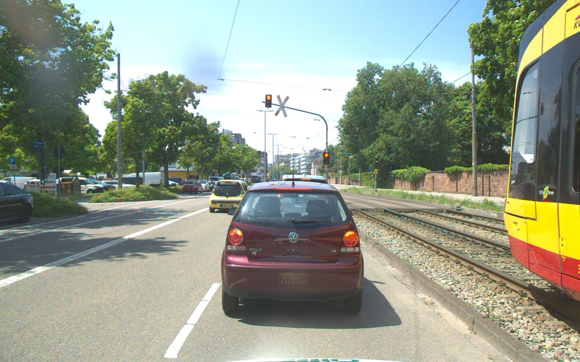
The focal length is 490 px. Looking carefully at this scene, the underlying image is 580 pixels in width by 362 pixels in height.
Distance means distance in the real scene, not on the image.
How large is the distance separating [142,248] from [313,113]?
20.7 metres

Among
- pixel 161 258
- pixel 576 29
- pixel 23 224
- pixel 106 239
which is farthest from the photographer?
pixel 23 224

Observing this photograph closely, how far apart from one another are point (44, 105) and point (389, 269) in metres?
18.6

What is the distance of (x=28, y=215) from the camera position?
18.3 metres

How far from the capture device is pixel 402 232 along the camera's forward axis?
47.2 feet

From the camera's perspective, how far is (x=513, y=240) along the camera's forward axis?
20.7 ft

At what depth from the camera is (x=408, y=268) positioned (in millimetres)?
8123

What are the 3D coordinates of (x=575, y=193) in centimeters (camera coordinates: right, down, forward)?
(271, 14, 470)

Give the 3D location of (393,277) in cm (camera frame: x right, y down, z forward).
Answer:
(160, 154, 790)

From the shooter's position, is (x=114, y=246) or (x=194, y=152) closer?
(x=114, y=246)

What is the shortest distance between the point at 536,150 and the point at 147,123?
123 feet

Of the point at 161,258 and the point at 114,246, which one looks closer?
the point at 161,258

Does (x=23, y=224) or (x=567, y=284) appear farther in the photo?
(x=23, y=224)

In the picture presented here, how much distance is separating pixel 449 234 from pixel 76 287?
10757 millimetres

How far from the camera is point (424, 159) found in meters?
70.2

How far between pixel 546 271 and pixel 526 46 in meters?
2.59

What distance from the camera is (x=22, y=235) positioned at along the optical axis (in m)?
14.0

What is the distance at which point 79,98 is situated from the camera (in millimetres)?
23818

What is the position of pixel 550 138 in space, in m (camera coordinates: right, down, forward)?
(2.81, -0.42, 5.36)

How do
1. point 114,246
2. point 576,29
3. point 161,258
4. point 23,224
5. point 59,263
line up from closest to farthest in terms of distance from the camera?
point 576,29
point 59,263
point 161,258
point 114,246
point 23,224

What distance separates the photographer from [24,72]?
791 inches

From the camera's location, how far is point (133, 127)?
129ft

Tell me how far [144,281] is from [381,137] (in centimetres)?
6232
